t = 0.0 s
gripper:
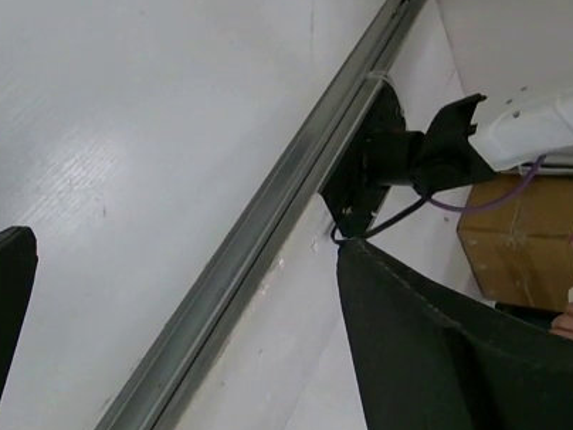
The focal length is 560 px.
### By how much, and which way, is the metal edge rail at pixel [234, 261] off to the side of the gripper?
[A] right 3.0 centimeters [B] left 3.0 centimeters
A

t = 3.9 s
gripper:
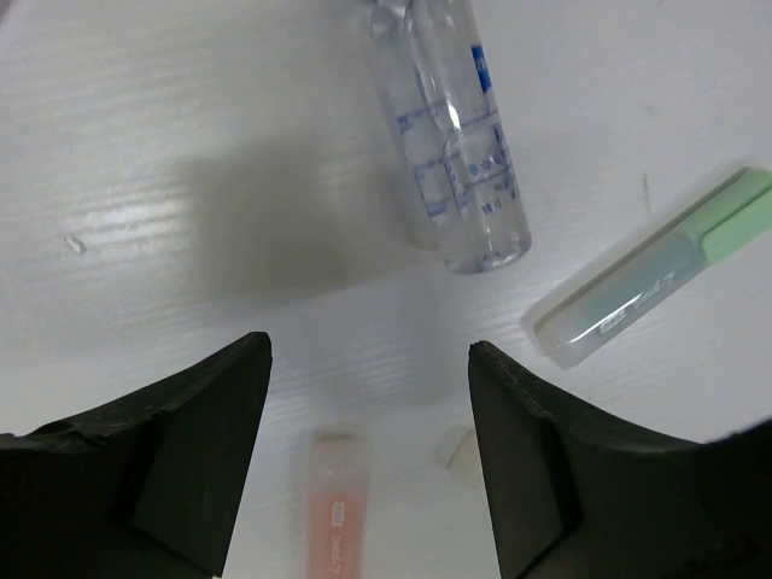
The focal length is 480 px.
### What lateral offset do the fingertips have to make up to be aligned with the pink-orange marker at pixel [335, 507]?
Left 1.6 centimeters.

